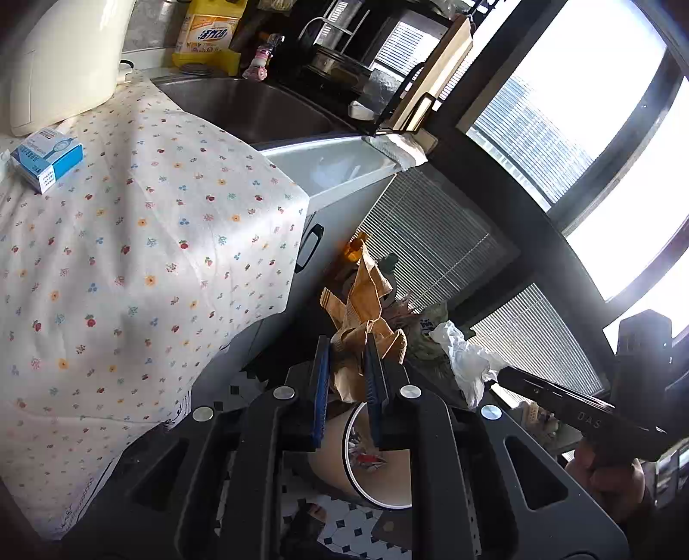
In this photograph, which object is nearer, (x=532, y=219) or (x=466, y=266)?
(x=532, y=219)

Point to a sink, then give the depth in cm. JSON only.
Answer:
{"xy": [259, 108], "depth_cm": 50.8}

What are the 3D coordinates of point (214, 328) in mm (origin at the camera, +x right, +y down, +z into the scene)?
(-132, 54, 245)

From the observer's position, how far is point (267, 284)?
303 mm

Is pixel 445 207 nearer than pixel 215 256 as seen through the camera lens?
No

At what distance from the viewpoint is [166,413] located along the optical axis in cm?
22.2

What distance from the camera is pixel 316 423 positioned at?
0.069 m

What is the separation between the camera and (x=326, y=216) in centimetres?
42.2

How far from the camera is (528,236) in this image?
0.619m

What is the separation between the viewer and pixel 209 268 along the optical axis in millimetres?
186

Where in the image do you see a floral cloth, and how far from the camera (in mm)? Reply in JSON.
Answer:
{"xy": [129, 267], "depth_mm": 134}

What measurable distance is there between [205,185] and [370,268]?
17.5 centimetres

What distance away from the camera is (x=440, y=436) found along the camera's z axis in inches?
2.18

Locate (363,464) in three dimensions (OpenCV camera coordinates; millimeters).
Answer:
(47, 453, 519)

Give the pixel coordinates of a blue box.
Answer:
(45,160)

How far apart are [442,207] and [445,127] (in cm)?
24.1

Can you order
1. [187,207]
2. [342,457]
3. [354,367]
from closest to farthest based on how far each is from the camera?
[354,367]
[187,207]
[342,457]

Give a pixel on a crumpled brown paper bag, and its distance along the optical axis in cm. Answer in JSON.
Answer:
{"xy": [366, 302], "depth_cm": 12.9}

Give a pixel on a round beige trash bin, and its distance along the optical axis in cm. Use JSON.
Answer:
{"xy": [375, 470], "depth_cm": 51.8}

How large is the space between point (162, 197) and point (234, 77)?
1.599 feet

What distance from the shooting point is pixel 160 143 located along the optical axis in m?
0.201

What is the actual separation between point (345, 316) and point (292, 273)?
211mm
